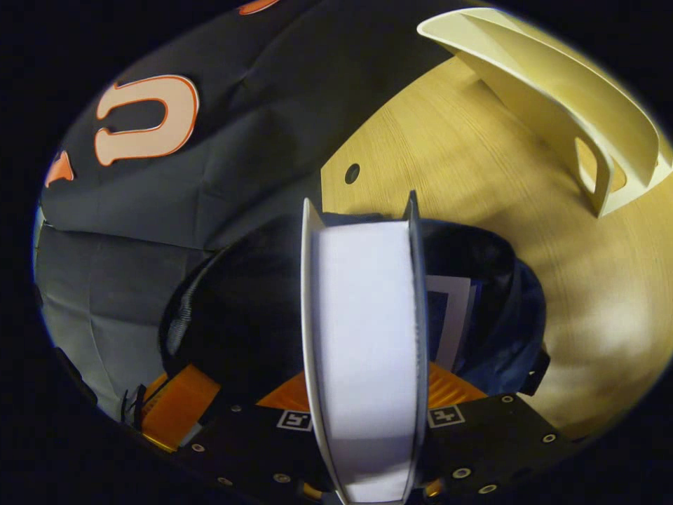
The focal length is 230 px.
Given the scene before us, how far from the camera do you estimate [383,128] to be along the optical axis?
0.414m

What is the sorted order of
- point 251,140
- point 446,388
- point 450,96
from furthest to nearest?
point 251,140 → point 450,96 → point 446,388

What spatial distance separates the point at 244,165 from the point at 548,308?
653 millimetres

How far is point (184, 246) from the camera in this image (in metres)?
0.598

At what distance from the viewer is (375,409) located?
6.8 cm

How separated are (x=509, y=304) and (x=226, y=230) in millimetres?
723

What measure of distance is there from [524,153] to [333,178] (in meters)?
0.470

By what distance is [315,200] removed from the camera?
0.707m

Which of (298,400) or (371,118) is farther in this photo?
(371,118)

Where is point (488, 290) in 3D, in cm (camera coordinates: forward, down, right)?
(19.5, 4.5, 16.0)

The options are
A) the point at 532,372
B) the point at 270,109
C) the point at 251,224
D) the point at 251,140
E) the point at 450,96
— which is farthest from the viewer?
the point at 251,224

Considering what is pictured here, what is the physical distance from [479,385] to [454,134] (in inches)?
15.66

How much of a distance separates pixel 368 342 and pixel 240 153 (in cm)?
54.8

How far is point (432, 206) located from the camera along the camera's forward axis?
301 mm

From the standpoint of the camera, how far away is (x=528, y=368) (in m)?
0.136

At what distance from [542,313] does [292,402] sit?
0.234 metres

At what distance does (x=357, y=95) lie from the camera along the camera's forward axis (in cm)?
36.7

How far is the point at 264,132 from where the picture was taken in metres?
0.426

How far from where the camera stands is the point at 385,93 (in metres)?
0.373

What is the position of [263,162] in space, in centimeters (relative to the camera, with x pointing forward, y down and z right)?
(51.8, -26.3, -19.3)

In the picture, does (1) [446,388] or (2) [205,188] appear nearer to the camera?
(1) [446,388]

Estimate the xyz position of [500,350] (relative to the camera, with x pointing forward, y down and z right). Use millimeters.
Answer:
(169, 119, 172)

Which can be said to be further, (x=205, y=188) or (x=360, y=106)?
(x=205, y=188)
